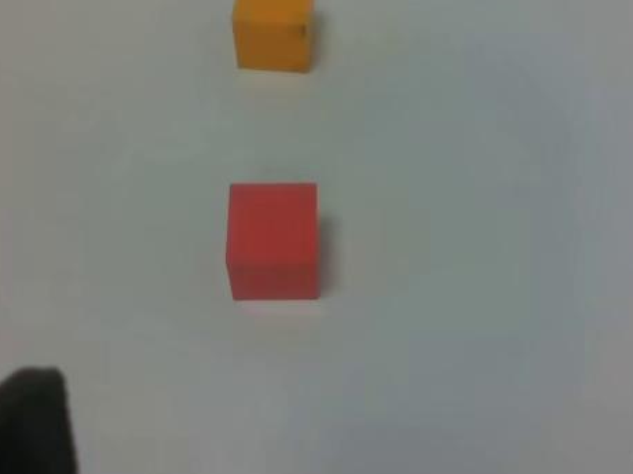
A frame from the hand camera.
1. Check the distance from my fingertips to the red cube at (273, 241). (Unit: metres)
0.248 metres
